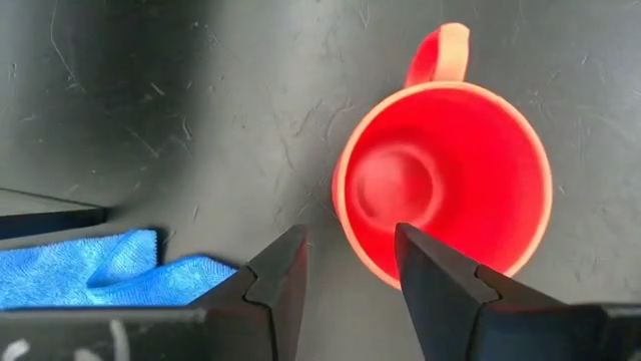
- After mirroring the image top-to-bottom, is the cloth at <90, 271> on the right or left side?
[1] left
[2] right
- 1
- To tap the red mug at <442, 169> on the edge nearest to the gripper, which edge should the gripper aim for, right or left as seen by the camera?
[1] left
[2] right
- 1
